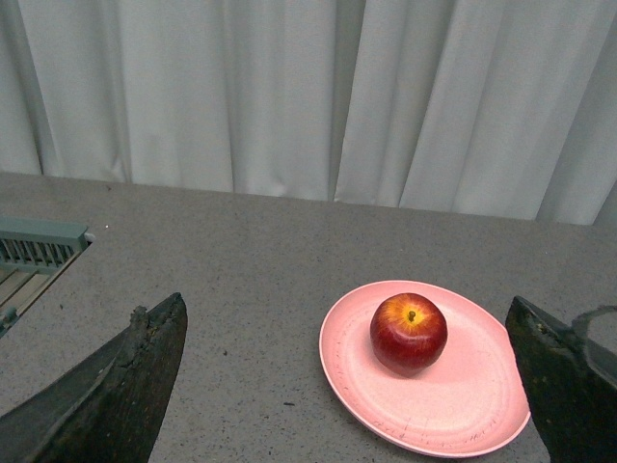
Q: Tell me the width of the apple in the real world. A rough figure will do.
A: 8 cm
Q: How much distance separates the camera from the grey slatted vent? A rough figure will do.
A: 64 cm
